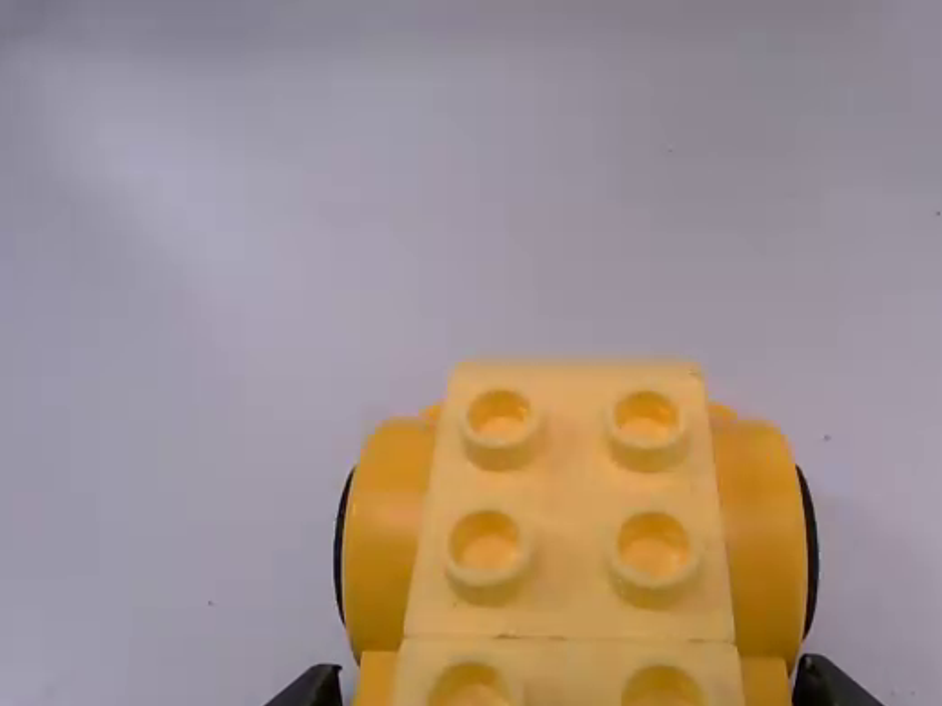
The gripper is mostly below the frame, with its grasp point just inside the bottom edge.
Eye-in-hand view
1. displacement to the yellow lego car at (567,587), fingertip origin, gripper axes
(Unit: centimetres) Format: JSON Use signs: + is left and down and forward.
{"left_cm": 0.0, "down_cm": -3.1, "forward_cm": -1.5}
